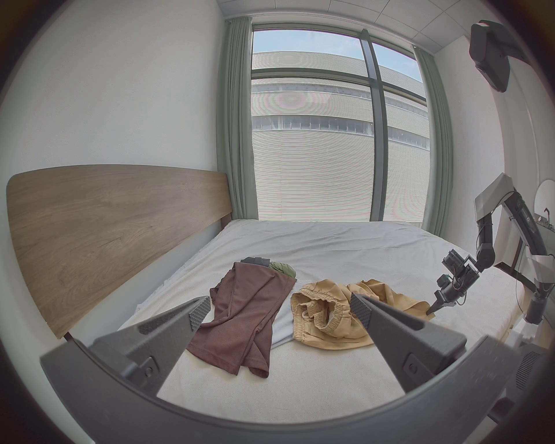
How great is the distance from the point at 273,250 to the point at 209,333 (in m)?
0.562

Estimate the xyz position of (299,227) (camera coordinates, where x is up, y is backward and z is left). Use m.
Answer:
(-0.044, -1.288, -0.193)

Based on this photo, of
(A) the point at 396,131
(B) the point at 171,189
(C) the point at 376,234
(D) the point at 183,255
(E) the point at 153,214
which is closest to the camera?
(E) the point at 153,214

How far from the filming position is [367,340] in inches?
11.50

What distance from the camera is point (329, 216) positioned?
1.615 metres

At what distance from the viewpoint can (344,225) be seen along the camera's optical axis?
1.328 metres

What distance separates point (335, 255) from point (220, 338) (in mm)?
670

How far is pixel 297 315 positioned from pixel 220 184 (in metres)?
1.182

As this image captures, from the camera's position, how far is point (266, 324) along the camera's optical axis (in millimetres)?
350

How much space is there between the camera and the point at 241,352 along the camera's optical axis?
0.878 ft

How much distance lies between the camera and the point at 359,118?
1.339 meters

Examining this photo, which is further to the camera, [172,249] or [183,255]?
[183,255]

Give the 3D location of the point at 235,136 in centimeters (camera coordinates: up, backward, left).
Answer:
(79.3, -124.2, 39.2)

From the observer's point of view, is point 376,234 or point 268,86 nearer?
point 376,234

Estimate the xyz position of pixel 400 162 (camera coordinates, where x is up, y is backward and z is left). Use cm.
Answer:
(68.2, -133.9, -140.3)

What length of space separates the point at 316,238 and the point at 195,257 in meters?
0.774

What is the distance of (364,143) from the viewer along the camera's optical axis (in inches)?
55.67

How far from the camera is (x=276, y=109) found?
134.5cm

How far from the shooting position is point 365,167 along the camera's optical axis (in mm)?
1486

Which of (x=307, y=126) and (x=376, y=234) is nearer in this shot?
(x=376, y=234)

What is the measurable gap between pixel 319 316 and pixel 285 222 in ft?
3.567

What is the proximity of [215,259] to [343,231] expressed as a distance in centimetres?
96.0

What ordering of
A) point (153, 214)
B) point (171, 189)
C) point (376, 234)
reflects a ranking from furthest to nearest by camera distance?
point (376, 234) > point (171, 189) > point (153, 214)
